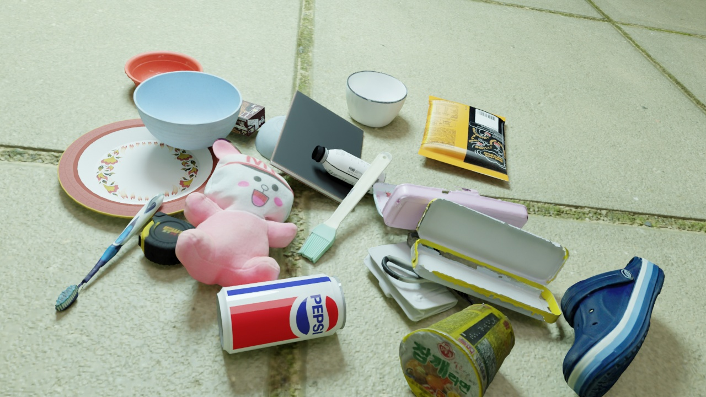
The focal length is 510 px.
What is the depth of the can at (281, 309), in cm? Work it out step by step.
Edge pixels: (218, 321), (346, 303)
Real size parallel to the image plane ≈ 14.2 cm
Apparent size = √((346 - 218)² + (321 - 303)²) = 129 px
Distance from the camera = focal length · real size / apparent size = 510 · 14.2 / 129 = 56.1 cm
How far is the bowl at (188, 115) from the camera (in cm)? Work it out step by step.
Edge pixels: (133, 100), (242, 100)
Real size parallel to the image plane ≈ 16.3 cm
Apparent size = 242 - 133 = 109 px
Distance from the camera = focal length · real size / apparent size = 510 · 16.3 / 109 = 76.3 cm
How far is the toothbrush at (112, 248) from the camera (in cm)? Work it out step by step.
Edge pixels: (164, 195), (56, 309)
Real size parallel to the image plane ≈ 18.8 cm
Apparent size = √((164 - 56)² + (309 - 195)²) = 157 px
Distance from the camera = focal length · real size / apparent size = 510 · 18.8 / 157 = 61.1 cm
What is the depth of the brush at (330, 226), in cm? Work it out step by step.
Edge pixels: (382, 152), (307, 258)
Real size parallel to the image plane ≈ 18.5 cm
Apparent size = √((382 - 307)² + (258 - 152)²) = 130 px
Distance from the camera = focal length · real size / apparent size = 510 · 18.5 / 130 = 72.6 cm
